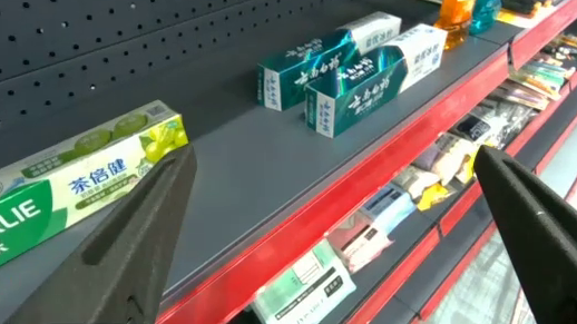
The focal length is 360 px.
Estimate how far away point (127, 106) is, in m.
0.431
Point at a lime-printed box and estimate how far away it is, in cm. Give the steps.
Position in the image: (25, 203)
Edge pixels: (41, 151), (78, 220)
Apparent span = sqrt((78 - 41)**2 + (220 - 151)**2) = 78 px
Actual span ~ 6.2 cm
Distance from the camera = focal length * actual span / apparent span = 360 * 6.2 / 78 = 28.6 cm
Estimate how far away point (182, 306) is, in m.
0.252
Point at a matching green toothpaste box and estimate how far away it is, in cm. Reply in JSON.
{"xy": [296, 66], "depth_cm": 39.3}
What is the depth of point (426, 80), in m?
0.455
